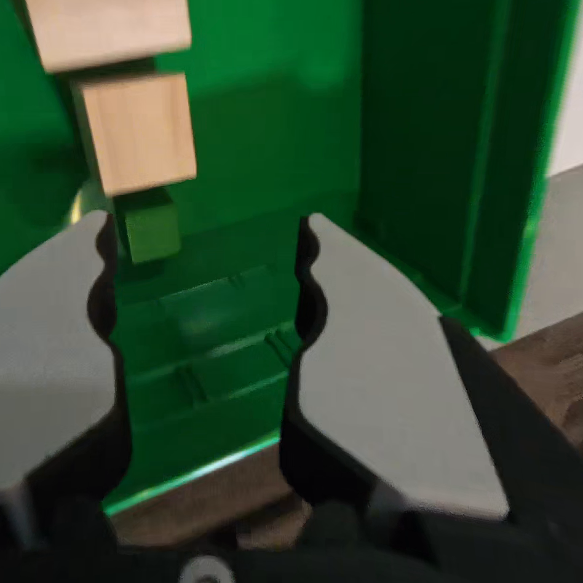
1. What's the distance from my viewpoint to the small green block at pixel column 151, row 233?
21.6 centimeters
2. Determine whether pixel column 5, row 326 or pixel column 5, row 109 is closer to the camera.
pixel column 5, row 326
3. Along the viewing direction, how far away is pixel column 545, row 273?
43.0 centimeters
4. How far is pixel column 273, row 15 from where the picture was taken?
21.9 centimeters
